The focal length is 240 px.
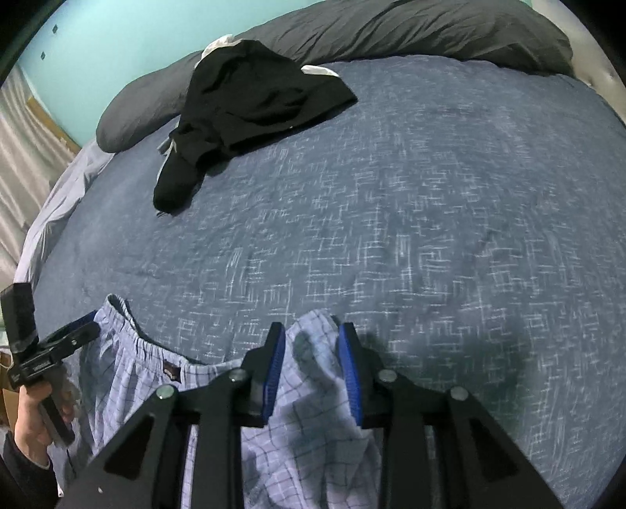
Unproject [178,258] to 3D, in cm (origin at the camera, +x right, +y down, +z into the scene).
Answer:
(-14.7, -1.1, 23.4)

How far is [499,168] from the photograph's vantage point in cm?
16.9

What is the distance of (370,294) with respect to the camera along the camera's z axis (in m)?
0.155

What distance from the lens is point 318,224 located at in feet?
0.649

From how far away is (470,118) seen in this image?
0.215 m

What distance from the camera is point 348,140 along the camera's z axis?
0.251 m

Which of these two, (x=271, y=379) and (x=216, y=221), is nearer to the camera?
(x=271, y=379)

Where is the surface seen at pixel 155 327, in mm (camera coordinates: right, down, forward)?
(-155, 59, 196)

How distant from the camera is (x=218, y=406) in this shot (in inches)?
2.39

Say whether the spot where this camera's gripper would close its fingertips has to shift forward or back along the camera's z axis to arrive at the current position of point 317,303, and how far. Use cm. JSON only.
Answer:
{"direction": "forward", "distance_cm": 3.3}

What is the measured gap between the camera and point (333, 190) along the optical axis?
0.214 metres

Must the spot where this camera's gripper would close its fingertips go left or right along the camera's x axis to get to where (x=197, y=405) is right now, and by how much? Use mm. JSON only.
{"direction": "left", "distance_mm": 40}

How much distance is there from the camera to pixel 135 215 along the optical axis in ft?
1.080

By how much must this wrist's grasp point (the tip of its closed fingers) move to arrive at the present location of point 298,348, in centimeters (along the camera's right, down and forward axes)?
(-0.9, 1.1, 0.6)

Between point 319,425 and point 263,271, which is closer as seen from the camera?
point 319,425

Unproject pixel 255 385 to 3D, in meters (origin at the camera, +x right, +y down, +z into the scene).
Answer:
(-0.020, 0.042, 0.077)

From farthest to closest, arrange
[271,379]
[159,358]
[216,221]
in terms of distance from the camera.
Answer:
[216,221], [159,358], [271,379]

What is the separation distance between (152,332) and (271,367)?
18.0 centimetres

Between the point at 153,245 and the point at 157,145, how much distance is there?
457 millimetres

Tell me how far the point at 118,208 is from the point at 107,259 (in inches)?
6.49

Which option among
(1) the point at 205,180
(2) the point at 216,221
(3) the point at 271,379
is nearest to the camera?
(3) the point at 271,379

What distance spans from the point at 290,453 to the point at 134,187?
0.566m

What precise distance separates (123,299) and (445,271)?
0.343 meters

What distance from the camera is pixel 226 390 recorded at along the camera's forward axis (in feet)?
0.225

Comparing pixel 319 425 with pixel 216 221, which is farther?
pixel 216 221

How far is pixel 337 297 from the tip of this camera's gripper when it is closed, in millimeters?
39

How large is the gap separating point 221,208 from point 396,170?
19.2 centimetres
